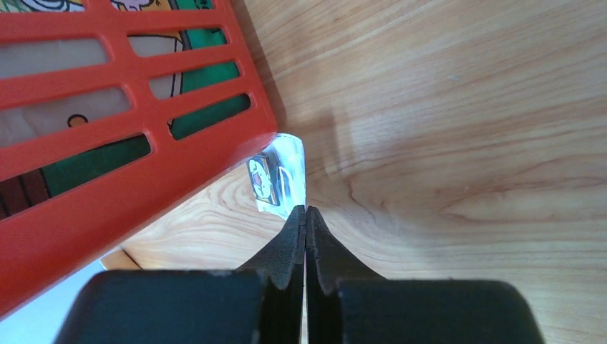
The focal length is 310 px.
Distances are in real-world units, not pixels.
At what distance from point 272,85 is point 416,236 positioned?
0.096 meters

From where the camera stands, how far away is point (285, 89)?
14.6 centimetres

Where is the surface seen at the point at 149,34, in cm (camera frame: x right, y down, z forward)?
(-5.4, -4.8, 10.4)

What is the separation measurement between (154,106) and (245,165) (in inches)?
3.65

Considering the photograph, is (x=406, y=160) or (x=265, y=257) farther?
(x=406, y=160)

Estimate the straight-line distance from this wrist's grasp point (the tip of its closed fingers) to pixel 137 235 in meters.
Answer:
0.327

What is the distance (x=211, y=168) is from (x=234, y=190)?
0.096 m

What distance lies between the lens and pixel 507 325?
0.099 feet

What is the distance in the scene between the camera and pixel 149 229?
13.90 inches

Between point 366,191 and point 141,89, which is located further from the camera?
point 366,191

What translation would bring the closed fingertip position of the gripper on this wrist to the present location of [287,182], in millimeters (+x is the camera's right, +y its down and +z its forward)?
(-10, -14, 11)

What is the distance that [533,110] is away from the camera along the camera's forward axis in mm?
90

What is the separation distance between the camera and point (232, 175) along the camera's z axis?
0.202 metres

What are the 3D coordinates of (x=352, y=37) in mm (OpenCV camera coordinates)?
(16, -51, 116)

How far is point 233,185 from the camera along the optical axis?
20.6 cm

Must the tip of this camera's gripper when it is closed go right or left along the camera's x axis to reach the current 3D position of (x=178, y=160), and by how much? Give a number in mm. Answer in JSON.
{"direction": "left", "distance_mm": 42}

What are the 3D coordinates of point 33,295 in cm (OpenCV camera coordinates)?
(-6.7, 2.9, 7.5)

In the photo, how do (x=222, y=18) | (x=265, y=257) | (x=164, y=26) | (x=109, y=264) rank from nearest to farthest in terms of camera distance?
(x=265, y=257) → (x=164, y=26) → (x=222, y=18) → (x=109, y=264)

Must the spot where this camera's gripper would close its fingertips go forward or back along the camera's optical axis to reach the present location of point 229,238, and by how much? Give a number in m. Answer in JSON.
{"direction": "forward", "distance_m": 0.090}

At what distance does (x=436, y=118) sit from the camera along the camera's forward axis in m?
0.108

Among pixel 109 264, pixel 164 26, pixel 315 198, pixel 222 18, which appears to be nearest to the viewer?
pixel 164 26

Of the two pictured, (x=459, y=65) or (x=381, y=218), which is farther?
(x=381, y=218)

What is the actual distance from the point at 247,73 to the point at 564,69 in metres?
0.109

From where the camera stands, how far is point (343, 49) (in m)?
0.120

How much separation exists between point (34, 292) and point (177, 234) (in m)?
0.240

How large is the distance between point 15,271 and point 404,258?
133 millimetres

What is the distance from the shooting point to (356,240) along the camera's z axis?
0.156 m
